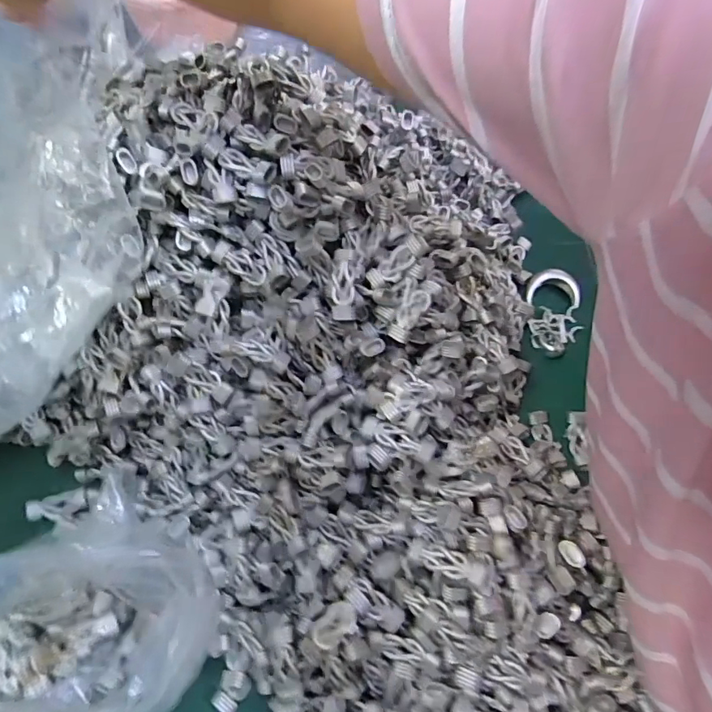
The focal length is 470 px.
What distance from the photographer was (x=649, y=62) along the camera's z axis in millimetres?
140

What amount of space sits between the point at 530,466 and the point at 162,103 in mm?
353

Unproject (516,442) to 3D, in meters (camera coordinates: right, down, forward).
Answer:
(0.118, 0.064, 0.347)

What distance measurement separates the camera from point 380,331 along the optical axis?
0.33m

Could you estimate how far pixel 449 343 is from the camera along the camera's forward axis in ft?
1.02

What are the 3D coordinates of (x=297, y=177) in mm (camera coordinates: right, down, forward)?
(-37, -114, 299)

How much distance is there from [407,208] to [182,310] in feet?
0.58

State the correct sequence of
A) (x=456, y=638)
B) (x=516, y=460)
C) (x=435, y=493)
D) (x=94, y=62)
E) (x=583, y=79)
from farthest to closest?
1. (x=94, y=62)
2. (x=516, y=460)
3. (x=435, y=493)
4. (x=456, y=638)
5. (x=583, y=79)

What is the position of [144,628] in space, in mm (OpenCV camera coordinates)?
(-136, 176, 303)

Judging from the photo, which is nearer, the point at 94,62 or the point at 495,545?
the point at 495,545

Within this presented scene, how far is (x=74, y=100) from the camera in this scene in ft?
1.51

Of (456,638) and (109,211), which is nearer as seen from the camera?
(456,638)

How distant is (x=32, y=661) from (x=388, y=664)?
0.717ft

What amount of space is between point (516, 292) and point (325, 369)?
0.637ft

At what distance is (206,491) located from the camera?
0.33 metres

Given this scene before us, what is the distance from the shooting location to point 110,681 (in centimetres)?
28.3

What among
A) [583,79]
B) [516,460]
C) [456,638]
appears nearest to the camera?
[583,79]

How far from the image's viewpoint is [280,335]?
12.60 inches

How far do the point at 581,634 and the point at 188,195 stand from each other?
1.221ft

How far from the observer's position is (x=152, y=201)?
11.42 inches

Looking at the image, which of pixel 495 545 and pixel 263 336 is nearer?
pixel 495 545

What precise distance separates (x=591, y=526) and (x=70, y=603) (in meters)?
0.35

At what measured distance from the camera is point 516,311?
40.1 cm
